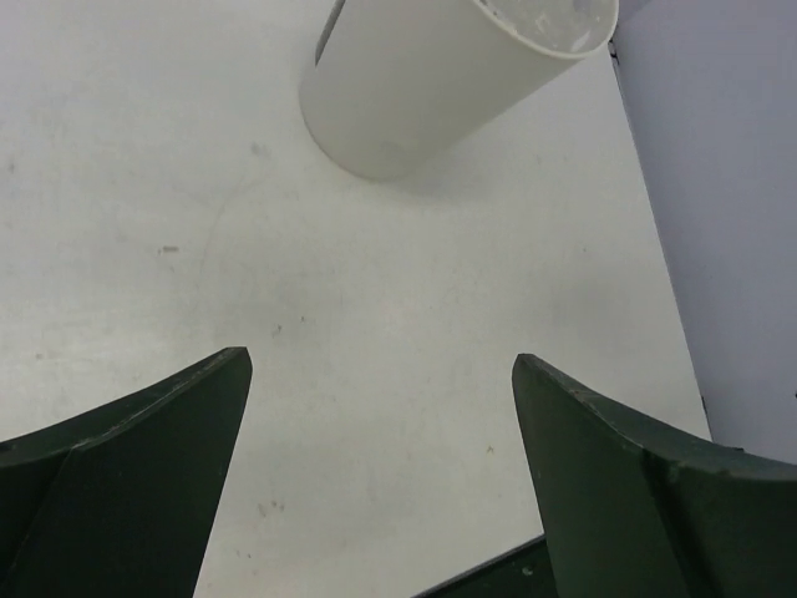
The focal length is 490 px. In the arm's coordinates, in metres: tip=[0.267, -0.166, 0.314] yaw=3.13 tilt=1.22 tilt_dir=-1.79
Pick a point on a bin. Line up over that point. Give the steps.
Bin: at (424, 87)
Going straight down, the gripper lands at: (206, 410)
Offset right in the image ≈ 0.097 m
Offset up in the image ≈ 0.230 m
Image right, in the arm's axes = (cos(yaw), sin(yaw)) = (cos(3.13), sin(3.13)) = (-1.000, 0.012)
Image up, in the arm's axes = (-sin(yaw), cos(yaw)) = (-0.012, -1.000)
Move = offset right · image right + offset up · image up = 0.097 · (-1.000, 0.012) + 0.230 · (-0.012, -1.000) = (-0.100, -0.229) m
Target = tip + move = (0.267, -0.166) + (-0.100, -0.229) = (0.167, -0.395) m
Distance to move = √((-0.100)² + (-0.229)²) = 0.250 m
Lined up to begin with (within 0.02 m)? 0.250 ≥ 0.02, so no
